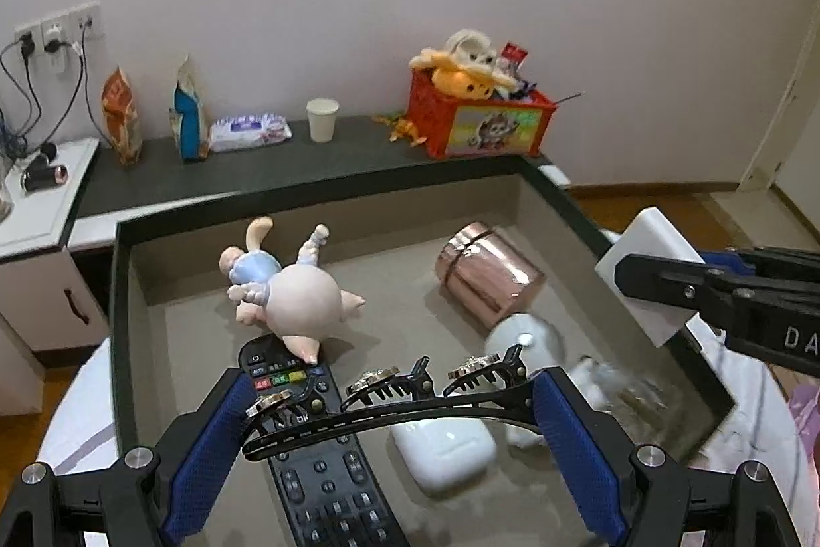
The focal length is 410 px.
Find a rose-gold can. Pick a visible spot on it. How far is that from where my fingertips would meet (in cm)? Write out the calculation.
Where the fingertips would meet: at (390, 368), depth ≈ 13.1 cm
Rose-gold can: at (480, 267), depth ≈ 22.7 cm
Forward = object depth - fingertip depth = 22.7 - 13.1 = 9.6 cm
Right of the fingertips ≈ 5.0 cm
Down from the fingertips ≈ -3.2 cm
Total distance = sqrt(forward^2 + right^2 + down^2) = sqrt(9.6^2 + 5.0^2 + (-3.2)^2) = 11.3 cm
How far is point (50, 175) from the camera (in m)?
0.66
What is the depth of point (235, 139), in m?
0.87
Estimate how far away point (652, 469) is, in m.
0.06
